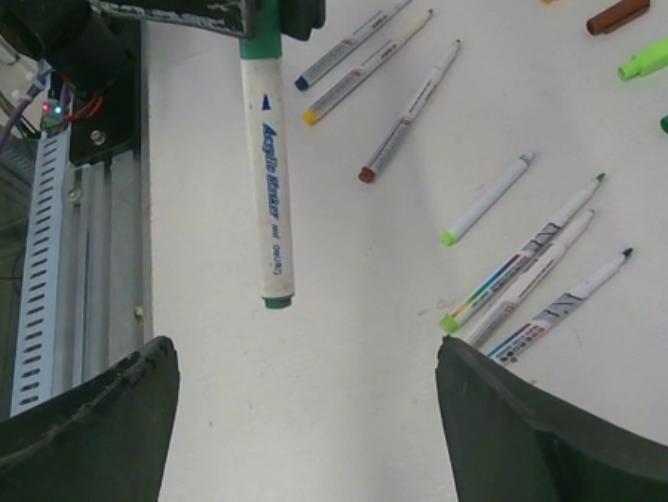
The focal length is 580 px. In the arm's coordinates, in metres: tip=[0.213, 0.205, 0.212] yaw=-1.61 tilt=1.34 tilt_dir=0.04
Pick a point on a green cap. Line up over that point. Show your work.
Green cap: pixel (665, 49)
Going straight down, the gripper lands at: (429, 461)
Gap right in the picture: about 0.170 m
Gap up in the picture: about 0.239 m
Picture right, in the arm's axes = (cos(yaw), sin(yaw)) = (cos(-1.61), sin(-1.61)) = (-0.039, -0.999)
Picture up, in the arm's axes = (-sin(yaw), cos(yaw)) = (0.999, -0.039)
Move = gap right * picture right + gap up * picture up = 0.170 * (-0.039, -0.999) + 0.239 * (0.999, -0.039) = (0.232, -0.179) m
Target = tip + move = (0.213, 0.205) + (0.232, -0.179) = (0.445, 0.026) m
Distance to move = sqrt(0.232^2 + (-0.179)^2) = 0.293 m
Lined up already (within 0.02 m)? 0.293 >= 0.02, so no
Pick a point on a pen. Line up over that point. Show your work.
Pen: pixel (438, 72)
Going straight down, the gripper lands at: (429, 461)
Gap right in the picture: about 0.031 m
Gap up in the picture: about 0.268 m
Picture right, in the arm's axes = (cos(yaw), sin(yaw)) = (cos(-1.61), sin(-1.61)) = (-0.039, -0.999)
Picture up, in the arm's axes = (-sin(yaw), cos(yaw)) = (0.999, -0.039)
Move = gap right * picture right + gap up * picture up = 0.031 * (-0.039, -0.999) + 0.268 * (0.999, -0.039) = (0.267, -0.041) m
Target = tip + move = (0.213, 0.205) + (0.267, -0.041) = (0.480, 0.164) m
Distance to move = sqrt(0.267^2 + (-0.041)^2) = 0.270 m
Lined up already (within 0.02 m)? 0.270 >= 0.02, so no
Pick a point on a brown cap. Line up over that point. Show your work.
Brown cap: pixel (627, 11)
Going straight down, the gripper lands at: (429, 461)
Gap right in the picture: about 0.157 m
Gap up in the picture: about 0.279 m
Picture right, in the arm's axes = (cos(yaw), sin(yaw)) = (cos(-1.61), sin(-1.61)) = (-0.039, -0.999)
Picture up, in the arm's axes = (-sin(yaw), cos(yaw)) = (0.999, -0.039)
Move = gap right * picture right + gap up * picture up = 0.157 * (-0.039, -0.999) + 0.279 * (0.999, -0.039) = (0.273, -0.168) m
Target = tip + move = (0.213, 0.205) + (0.273, -0.168) = (0.486, 0.037) m
Distance to move = sqrt(0.273^2 + (-0.168)^2) = 0.321 m
Lined up already (within 0.02 m)? 0.321 >= 0.02, so no
